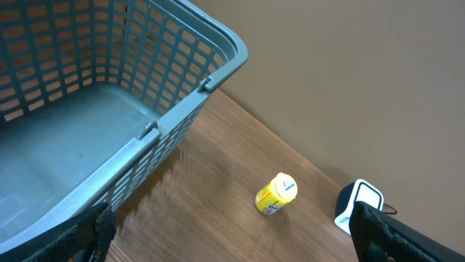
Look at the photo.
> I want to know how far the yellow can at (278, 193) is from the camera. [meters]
roughly 0.471 m
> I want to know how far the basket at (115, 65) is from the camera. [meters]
roughly 0.504 m
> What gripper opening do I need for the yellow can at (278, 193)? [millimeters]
roughly 52 mm
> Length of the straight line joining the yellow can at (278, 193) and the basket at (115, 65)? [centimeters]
roughly 43.7 cm
